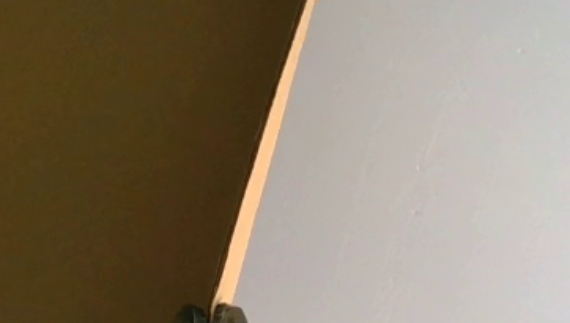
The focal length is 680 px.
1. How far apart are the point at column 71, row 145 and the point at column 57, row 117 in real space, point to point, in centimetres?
1 centimetre
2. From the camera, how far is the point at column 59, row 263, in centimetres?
18 centimetres
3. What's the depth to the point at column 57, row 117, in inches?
7 inches
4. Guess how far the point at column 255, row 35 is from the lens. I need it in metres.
0.19 metres
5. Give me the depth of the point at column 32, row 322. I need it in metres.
0.18 metres
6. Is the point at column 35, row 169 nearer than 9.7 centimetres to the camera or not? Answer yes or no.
No
